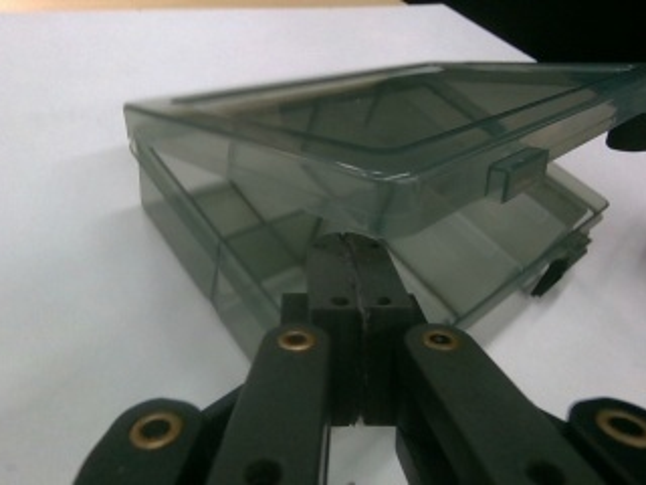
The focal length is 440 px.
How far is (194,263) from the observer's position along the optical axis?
0.540 feet

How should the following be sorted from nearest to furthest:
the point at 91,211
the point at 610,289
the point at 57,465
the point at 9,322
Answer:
the point at 57,465 < the point at 9,322 < the point at 91,211 < the point at 610,289

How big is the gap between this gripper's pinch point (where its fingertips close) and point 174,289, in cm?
8.4

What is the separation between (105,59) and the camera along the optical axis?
26.3 centimetres

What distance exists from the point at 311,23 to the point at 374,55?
67 mm

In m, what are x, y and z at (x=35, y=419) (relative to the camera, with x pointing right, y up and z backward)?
(-0.086, -0.053, -0.126)

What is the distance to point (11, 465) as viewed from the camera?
0.382 ft

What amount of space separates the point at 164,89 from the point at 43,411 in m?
0.20

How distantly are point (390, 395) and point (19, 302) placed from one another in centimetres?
13.9

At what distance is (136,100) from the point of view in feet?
0.81

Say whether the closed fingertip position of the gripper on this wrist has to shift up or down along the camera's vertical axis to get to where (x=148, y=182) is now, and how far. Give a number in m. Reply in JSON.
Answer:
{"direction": "up", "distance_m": 0.032}

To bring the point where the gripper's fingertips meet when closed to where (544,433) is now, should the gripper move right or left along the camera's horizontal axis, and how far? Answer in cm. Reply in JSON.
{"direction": "right", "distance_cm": 2.2}

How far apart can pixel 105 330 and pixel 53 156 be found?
0.326 feet

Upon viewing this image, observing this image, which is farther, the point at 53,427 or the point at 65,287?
the point at 65,287

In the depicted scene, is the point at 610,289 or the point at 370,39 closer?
the point at 610,289

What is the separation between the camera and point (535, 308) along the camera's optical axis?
225 mm

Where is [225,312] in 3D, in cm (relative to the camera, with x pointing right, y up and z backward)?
(-3.6, -2.6, -16.1)

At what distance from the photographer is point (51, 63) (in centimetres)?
24.5

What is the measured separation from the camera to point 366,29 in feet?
1.41

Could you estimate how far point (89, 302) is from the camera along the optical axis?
156 mm

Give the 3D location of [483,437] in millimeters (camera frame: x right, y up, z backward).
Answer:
(18, -22, -51)

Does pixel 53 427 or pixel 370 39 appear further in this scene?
pixel 370 39

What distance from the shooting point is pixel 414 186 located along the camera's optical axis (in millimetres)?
74

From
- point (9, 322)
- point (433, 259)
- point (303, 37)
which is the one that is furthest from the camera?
point (303, 37)

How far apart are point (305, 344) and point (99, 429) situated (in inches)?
3.84

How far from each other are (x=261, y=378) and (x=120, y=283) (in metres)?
0.12

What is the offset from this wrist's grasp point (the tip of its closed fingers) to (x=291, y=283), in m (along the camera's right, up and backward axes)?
(-0.017, -0.010, -0.074)
